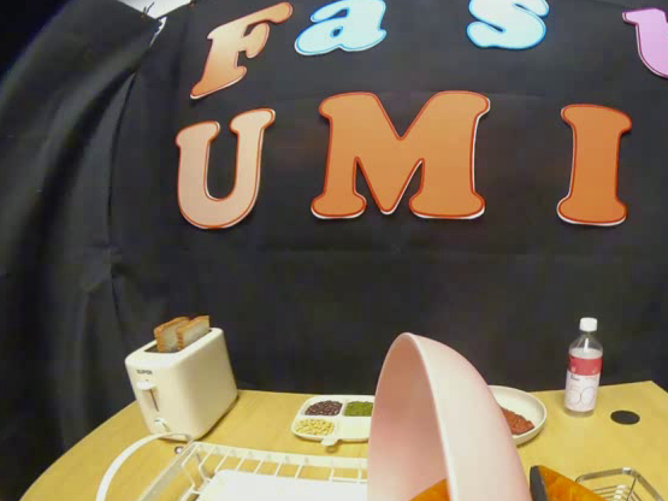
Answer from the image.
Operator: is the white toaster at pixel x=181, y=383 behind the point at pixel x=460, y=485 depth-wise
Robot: yes
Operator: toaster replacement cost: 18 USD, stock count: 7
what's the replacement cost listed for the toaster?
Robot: The toaster's replacement cost is listed as 18 USD.
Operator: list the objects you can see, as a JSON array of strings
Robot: ["white toaster", "bread slices", "divided dish with beans or grains", "pink bowl", "white dish with reddish contents", "clear bottle with white cap", "black round disc", "white rack", "metal wire basket", "colourful letters", "black cloth backdrop"]
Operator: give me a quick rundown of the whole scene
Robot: A pink bowl is tipped on its side close to the camera, with orange gripper fingers at the bottom edge. Behind it on a wooden table are a white toaster with bread in it, a divided dish of beans or grains, a white dish with reddish contents, a clear bottle and a white rack. A black cloth backdrop with large colourful letters hangs behind the table.
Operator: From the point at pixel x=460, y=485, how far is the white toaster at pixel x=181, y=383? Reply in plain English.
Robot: Roughly 578 millimeters.
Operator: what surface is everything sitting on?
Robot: A light wooden table
